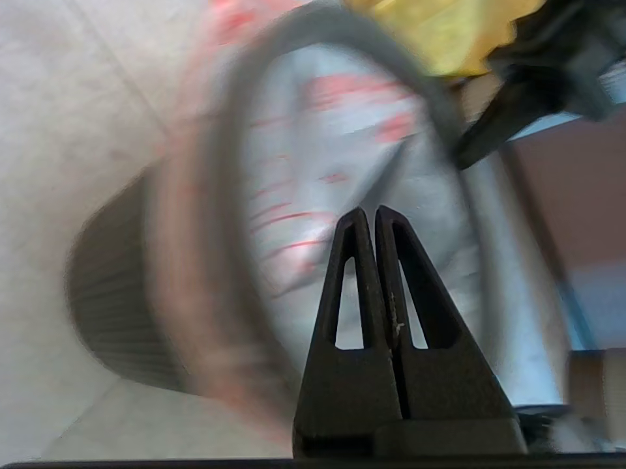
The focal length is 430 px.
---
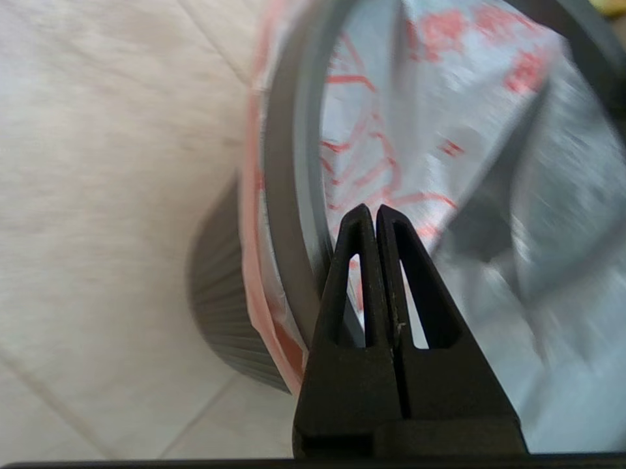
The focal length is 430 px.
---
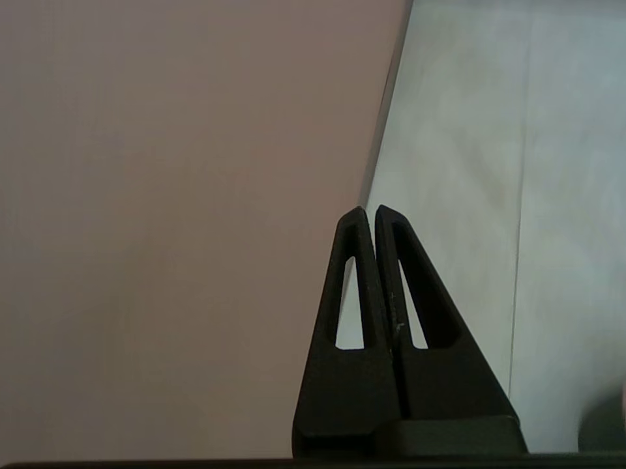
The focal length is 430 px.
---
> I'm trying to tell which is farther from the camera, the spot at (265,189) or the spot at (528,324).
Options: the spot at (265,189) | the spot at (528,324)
the spot at (528,324)
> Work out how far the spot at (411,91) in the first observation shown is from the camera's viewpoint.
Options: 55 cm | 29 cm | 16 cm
29 cm
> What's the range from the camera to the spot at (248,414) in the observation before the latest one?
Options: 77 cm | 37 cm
37 cm
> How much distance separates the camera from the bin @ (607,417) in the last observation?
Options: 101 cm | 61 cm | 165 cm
61 cm
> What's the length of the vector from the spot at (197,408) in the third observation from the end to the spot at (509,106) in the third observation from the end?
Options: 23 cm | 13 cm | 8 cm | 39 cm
39 cm
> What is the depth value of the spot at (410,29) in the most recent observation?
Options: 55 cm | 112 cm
112 cm
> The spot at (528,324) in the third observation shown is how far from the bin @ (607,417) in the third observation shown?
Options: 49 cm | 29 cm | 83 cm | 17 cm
17 cm
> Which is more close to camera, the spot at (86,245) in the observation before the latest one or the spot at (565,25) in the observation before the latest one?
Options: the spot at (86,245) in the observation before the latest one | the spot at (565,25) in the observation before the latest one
the spot at (565,25) in the observation before the latest one
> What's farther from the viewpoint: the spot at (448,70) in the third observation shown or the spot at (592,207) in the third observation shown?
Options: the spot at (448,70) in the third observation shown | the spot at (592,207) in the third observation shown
the spot at (448,70) in the third observation shown
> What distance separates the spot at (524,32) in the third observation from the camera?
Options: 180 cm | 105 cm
105 cm
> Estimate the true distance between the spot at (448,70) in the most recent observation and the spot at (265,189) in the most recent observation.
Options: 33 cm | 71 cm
71 cm
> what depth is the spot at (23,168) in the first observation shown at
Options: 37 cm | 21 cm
37 cm
